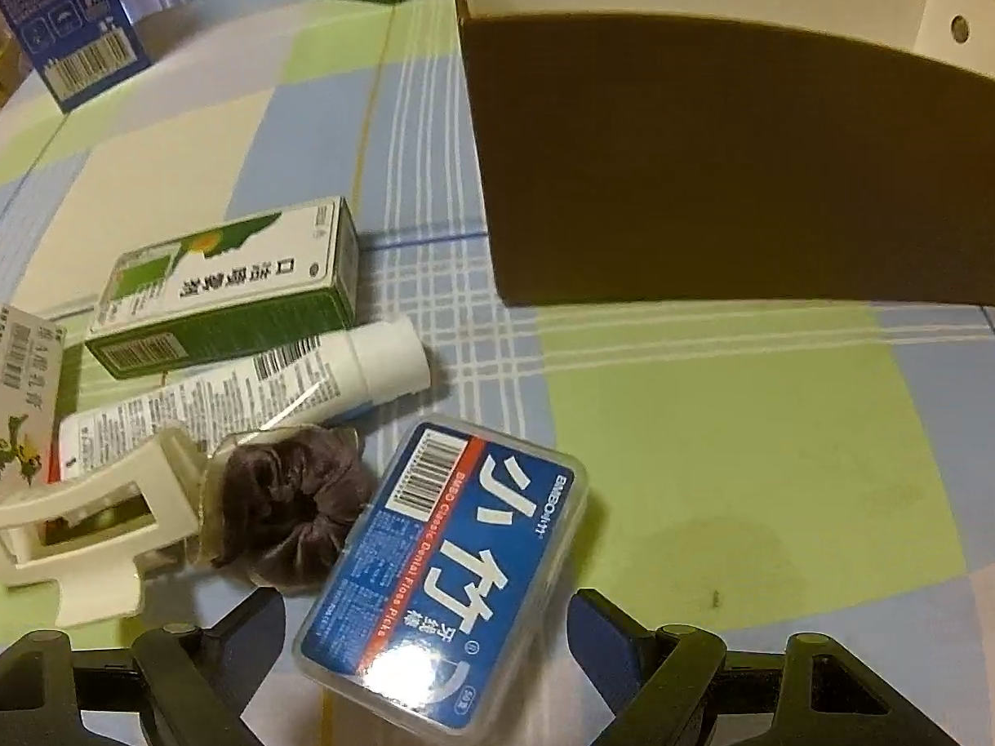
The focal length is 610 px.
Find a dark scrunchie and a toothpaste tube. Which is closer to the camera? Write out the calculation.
Dark scrunchie: at (289, 510), depth ≈ 17.8 cm
Toothpaste tube: at (264, 388), depth ≈ 19.9 cm
Comparison: 17.8 < 19.9
Answer: dark scrunchie
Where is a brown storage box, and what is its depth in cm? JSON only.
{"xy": [754, 167], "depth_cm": 15.2}
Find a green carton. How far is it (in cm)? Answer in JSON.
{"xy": [232, 290], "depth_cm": 21.6}
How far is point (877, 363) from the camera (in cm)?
18.8
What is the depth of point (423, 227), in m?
0.253
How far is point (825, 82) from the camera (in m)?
0.118
